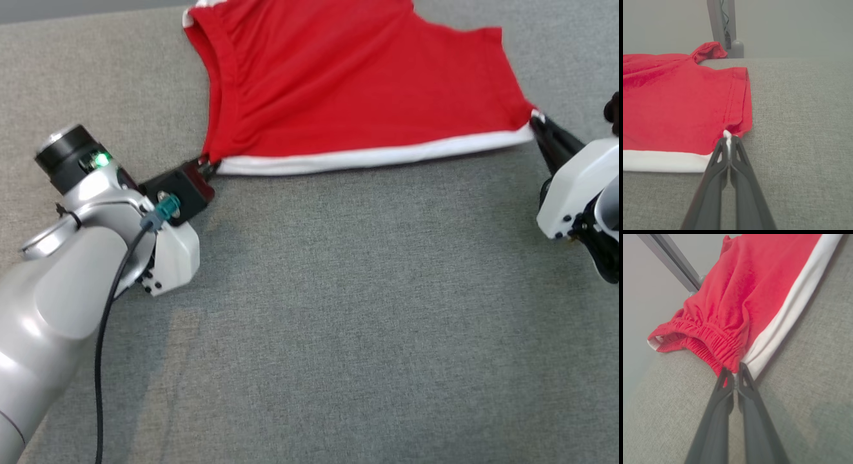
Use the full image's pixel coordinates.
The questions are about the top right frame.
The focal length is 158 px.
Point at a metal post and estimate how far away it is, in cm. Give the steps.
Pixel: (720, 25)
Edges: (711, 31), (736, 26)
Apparent span = sqrt((736 - 711)^2 + (31 - 26)^2) = 25 px
True span ≈ 7.0 cm
Depth = focal length * true span / apparent span = 158 * 7.0 / 25 = 44.2 cm
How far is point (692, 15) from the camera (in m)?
0.42
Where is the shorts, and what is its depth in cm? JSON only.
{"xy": [650, 102], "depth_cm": 18.0}
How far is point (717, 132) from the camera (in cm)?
14.7
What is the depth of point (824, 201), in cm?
10.9
